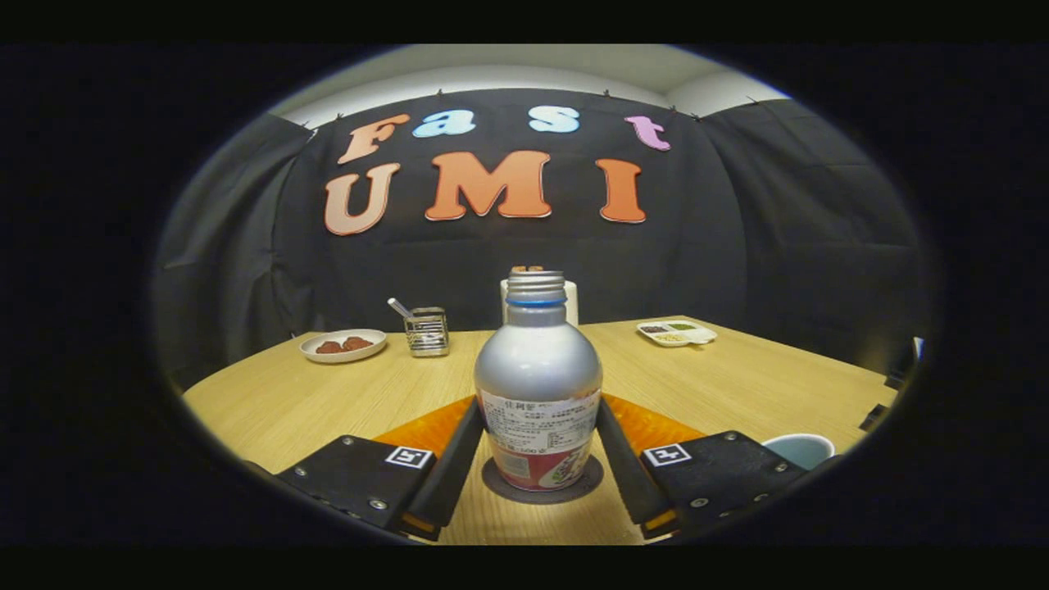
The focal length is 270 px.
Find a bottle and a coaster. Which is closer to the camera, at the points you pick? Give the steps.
Bottle: pixel (538, 386), depth ≈ 10.2 cm
Coaster: pixel (542, 490), depth ≈ 12.5 cm
Compare the depths: 10.2 < 12.5
Answer: bottle
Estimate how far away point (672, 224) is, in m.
0.726
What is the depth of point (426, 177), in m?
0.649
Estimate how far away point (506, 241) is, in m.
0.711
